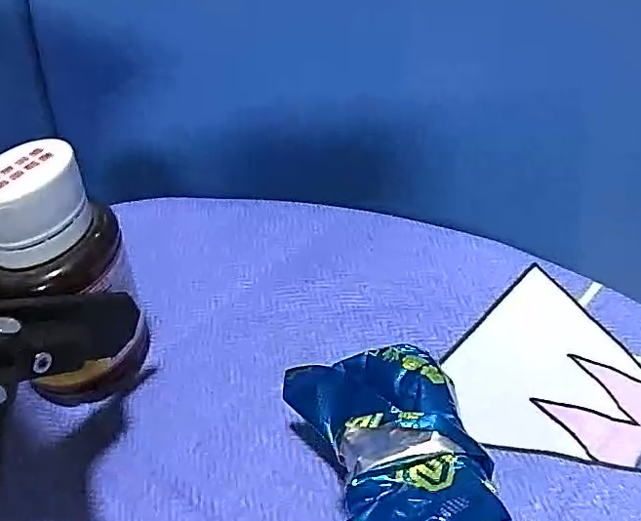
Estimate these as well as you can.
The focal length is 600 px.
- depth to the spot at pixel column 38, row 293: 143 mm
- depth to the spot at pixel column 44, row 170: 141 mm
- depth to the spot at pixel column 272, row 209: 241 mm
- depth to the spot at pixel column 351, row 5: 228 mm
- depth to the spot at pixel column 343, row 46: 240 mm
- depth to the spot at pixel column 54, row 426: 165 mm
